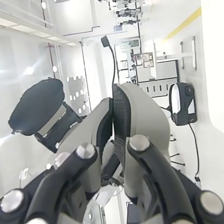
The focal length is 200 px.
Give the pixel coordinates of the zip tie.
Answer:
(105, 42)

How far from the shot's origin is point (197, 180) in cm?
354.4

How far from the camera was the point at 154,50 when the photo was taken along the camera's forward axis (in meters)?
2.716

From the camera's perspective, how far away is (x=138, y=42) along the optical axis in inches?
268.96

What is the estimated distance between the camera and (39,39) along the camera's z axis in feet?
22.691

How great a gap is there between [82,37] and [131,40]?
6.210ft

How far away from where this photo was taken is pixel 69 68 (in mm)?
7824

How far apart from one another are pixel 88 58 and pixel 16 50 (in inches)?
103.34

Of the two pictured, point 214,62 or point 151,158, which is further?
point 214,62

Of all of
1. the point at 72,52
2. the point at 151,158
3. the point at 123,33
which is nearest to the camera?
the point at 151,158

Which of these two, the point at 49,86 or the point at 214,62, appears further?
the point at 214,62

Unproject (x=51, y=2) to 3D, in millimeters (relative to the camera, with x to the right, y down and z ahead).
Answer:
(-2217, -4049, 6933)

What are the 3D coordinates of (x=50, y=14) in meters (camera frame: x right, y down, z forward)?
(-2.268, -3.654, 7.032)

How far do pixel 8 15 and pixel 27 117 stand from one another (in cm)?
589.4

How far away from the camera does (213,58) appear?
0.620m

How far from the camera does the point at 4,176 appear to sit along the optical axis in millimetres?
5039

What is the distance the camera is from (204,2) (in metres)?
0.615

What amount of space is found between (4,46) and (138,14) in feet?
14.069
